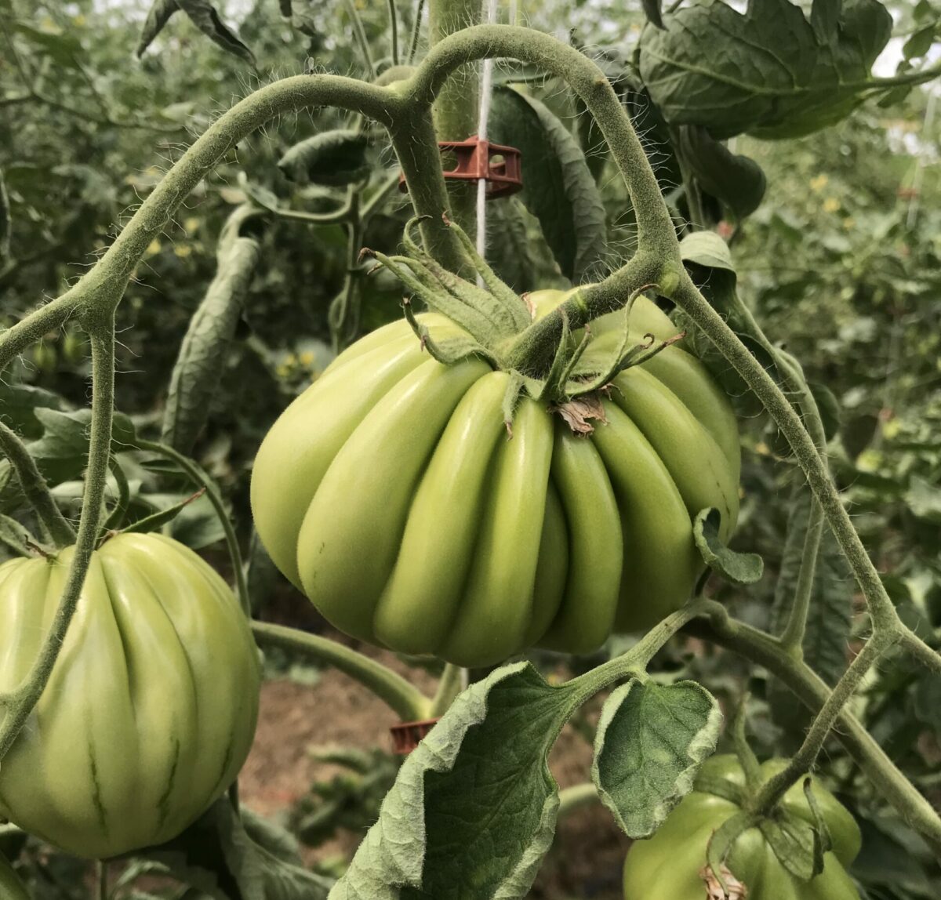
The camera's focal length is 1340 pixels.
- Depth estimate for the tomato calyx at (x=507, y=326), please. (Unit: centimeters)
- ~29.1 centimetres.
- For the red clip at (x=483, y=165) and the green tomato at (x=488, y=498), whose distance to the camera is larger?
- The red clip.
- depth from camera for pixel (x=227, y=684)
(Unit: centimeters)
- ~30.1 centimetres.
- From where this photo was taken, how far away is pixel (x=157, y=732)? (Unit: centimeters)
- ~28.5 centimetres.
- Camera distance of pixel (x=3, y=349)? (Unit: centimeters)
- ~24.0 centimetres.
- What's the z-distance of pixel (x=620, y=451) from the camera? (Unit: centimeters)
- ~27.7 centimetres.
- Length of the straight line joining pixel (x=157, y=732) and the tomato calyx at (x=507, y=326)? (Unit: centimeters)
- ~11.5 centimetres.
